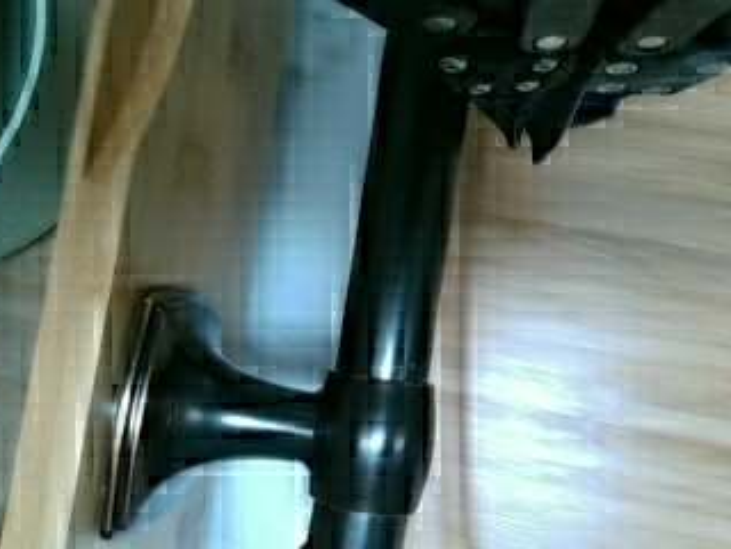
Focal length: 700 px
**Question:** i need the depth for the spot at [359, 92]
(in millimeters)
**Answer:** Roughly 230 millimeters.

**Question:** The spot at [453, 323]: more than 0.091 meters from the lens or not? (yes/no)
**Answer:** Yes.

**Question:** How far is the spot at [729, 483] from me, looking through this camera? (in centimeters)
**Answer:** Roughly 20.6 centimeters.

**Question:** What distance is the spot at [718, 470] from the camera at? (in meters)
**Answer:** Roughly 0.206 meters.

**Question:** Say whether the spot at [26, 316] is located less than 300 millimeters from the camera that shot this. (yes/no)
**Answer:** Yes.

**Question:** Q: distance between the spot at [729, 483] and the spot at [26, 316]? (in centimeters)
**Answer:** Roughly 22.3 centimeters.

